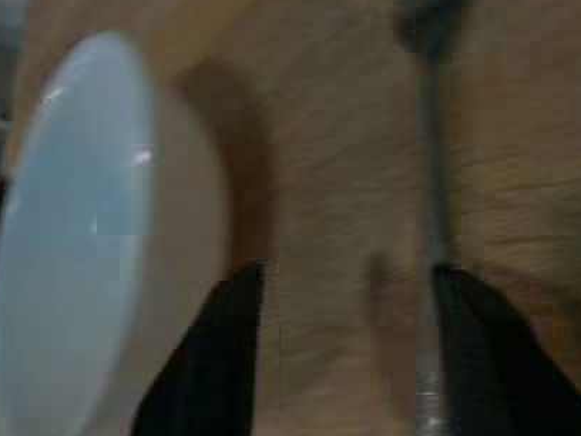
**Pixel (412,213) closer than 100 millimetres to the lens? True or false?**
False.

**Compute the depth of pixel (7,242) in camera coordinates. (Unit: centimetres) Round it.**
Approx. 27 centimetres.

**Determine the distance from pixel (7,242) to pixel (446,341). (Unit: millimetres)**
Approx. 238 millimetres.

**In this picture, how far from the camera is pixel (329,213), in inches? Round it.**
Approx. 7 inches.

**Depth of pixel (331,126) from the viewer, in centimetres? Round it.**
Approx. 18 centimetres.

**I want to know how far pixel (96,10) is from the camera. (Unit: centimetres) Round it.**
Approx. 42 centimetres.

